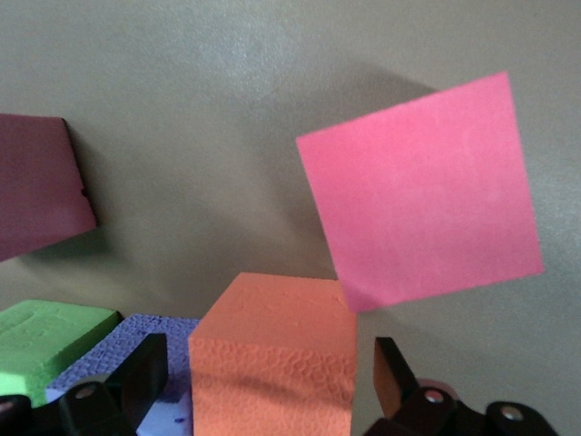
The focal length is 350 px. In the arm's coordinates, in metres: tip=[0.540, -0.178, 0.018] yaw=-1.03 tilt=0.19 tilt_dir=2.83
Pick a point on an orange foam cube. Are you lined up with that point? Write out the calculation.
Orange foam cube: at (271, 363)
Going straight down, the gripper lands at: (271, 355)
Offset right in the picture ≈ 0.008 m
Offset up in the picture ≈ 0.022 m (measured in the arm's xy plane; from this camera angle, the point appears below the landing spot)
Picture right, in the arm's axes = (cos(yaw), sin(yaw)) = (cos(-1.03), sin(-1.03)) = (0.515, -0.857)
Picture up, in the arm's axes = (-sin(yaw), cos(yaw)) = (0.857, 0.515)
Move = offset right × picture right + offset up × picture up = 0.008 × (0.515, -0.857) + 0.022 × (0.857, 0.515) = (0.023, 0.004) m
Goal = tip + move = (0.540, -0.178) + (0.023, 0.004) = (0.563, -0.174) m
Length of the move = √(0.023² + 0.004²) = 0.023 m
Lined up (within 0.02 m)? 0.023 ≥ 0.02, so no
